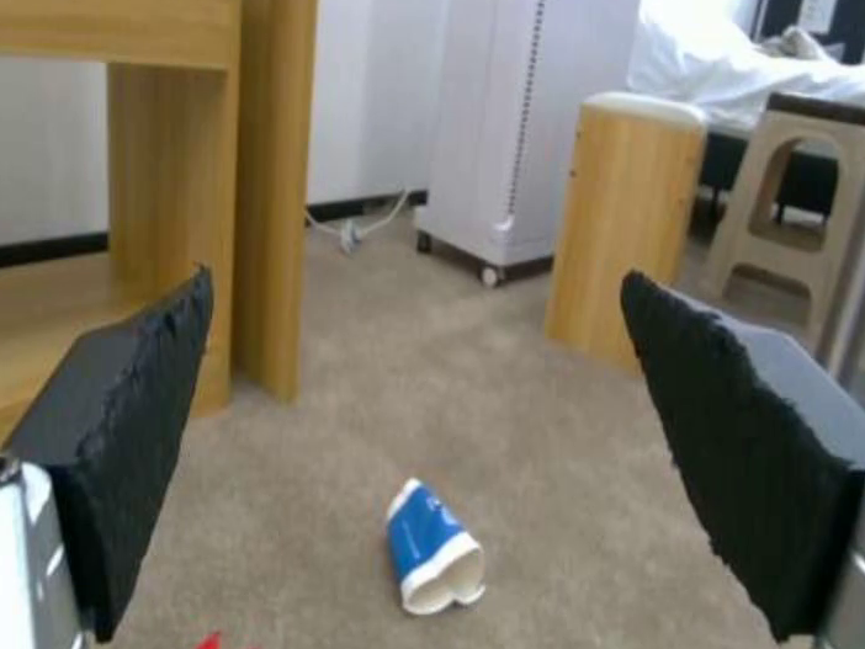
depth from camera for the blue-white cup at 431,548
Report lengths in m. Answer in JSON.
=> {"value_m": 0.640}
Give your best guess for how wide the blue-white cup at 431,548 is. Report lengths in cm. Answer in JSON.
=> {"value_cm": 9.5}
